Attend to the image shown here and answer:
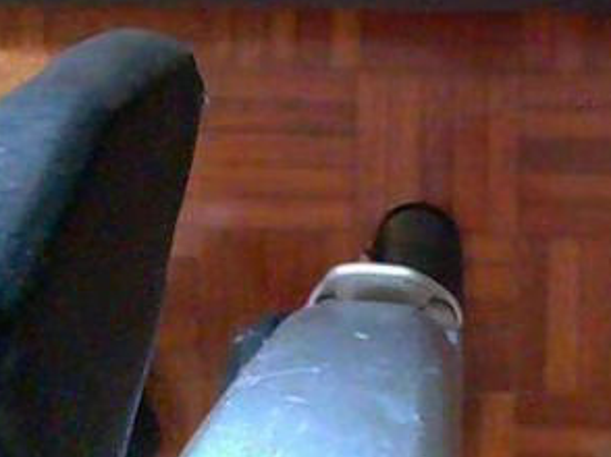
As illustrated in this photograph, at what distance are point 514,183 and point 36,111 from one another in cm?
59.0

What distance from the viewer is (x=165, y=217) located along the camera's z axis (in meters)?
0.089

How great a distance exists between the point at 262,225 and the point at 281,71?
4.84 inches

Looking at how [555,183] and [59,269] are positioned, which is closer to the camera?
[59,269]

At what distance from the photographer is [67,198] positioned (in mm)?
67

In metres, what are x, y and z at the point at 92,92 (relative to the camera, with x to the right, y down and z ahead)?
(-0.018, -0.012, 0.076)

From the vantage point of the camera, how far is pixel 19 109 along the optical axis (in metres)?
0.072

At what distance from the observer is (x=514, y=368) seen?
65.3 cm

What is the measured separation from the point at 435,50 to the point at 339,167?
11.8cm

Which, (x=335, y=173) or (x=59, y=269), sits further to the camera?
(x=335, y=173)

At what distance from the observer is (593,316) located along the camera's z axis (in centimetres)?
63.3

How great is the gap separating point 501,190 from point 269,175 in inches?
7.27

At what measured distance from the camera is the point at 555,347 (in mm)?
643

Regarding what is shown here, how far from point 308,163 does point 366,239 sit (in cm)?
7.6

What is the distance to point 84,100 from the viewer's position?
7.4 centimetres

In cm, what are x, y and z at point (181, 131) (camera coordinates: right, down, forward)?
(-1.3, -1.1, 9.4)

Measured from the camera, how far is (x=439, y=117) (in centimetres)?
63.8

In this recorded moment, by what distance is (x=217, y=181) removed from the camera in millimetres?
685

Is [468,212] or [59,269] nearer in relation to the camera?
[59,269]

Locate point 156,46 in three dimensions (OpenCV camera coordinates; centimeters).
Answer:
(-1.5, -1.9, 8.9)

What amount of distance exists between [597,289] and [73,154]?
614mm
